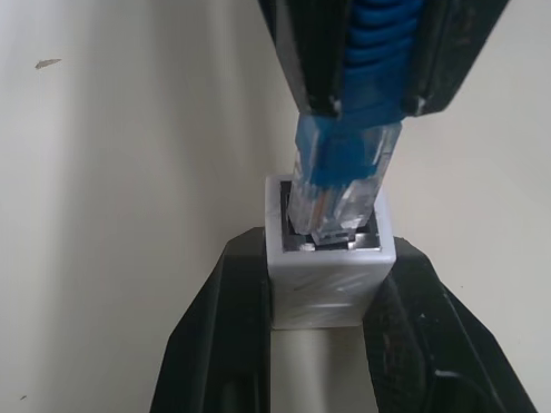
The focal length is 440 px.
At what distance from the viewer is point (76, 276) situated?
0.099 meters

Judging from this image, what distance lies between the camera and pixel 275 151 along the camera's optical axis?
0.377ft

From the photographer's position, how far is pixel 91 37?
0.130 m

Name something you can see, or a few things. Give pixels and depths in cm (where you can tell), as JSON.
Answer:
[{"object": "blue cable", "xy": [380, 1]}, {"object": "white coupler", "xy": [327, 268], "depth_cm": 7.2}]

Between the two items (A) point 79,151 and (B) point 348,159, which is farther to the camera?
(A) point 79,151

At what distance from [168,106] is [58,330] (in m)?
0.062

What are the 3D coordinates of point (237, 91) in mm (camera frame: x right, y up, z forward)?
(-11, 32, 123)

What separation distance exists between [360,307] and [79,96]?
93 millimetres

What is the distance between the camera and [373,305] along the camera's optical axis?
80mm

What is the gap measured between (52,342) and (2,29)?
0.315 ft

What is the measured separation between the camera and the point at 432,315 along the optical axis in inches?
2.56

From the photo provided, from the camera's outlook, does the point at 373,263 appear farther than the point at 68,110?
No

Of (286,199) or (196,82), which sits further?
(196,82)

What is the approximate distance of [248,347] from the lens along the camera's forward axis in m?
0.060

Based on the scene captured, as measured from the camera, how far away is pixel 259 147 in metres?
0.115

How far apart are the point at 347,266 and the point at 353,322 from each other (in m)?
0.024

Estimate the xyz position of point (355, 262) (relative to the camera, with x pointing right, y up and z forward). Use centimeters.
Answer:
(1.3, -0.9, 7.1)

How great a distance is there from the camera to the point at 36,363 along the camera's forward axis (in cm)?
9.1
